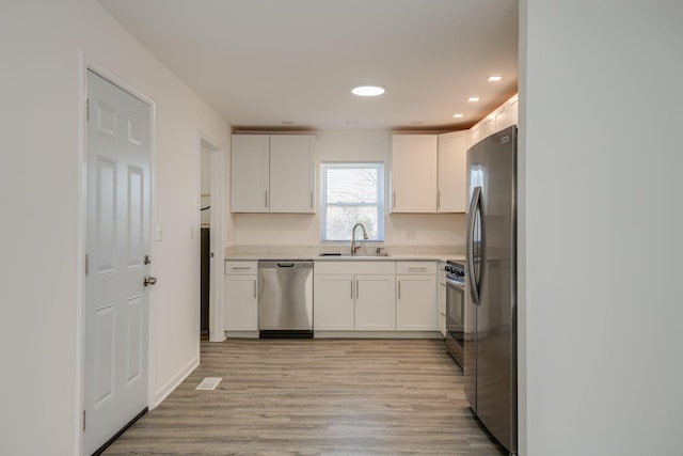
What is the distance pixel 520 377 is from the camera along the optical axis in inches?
79.8

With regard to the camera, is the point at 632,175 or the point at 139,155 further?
the point at 139,155

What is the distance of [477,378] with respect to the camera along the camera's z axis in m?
2.64

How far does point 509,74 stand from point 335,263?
2.57 metres

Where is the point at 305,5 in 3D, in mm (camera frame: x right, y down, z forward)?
(-195, -1209, 2242)

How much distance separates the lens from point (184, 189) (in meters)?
3.40

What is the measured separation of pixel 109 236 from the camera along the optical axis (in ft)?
7.59

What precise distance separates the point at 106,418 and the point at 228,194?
116 inches

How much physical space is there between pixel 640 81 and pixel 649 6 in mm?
357

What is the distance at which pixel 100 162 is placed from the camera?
2.23 meters

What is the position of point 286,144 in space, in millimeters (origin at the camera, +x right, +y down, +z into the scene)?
(-663, -1004, 4965)

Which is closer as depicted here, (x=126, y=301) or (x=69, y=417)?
(x=69, y=417)

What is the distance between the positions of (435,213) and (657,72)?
315 cm

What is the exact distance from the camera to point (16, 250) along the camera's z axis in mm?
1621

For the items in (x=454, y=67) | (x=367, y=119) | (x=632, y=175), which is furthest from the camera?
(x=367, y=119)

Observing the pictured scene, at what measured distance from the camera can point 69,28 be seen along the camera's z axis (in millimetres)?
1952

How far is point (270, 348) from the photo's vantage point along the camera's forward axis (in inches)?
170

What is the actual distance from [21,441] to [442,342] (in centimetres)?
382

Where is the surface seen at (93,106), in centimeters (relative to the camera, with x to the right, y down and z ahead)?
(-131, -64, 217)

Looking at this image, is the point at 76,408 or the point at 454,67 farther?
the point at 454,67

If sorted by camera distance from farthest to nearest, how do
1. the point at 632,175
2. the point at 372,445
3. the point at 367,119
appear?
1. the point at 367,119
2. the point at 372,445
3. the point at 632,175

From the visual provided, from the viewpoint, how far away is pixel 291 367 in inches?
146

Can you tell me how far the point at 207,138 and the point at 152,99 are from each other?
47.4 inches
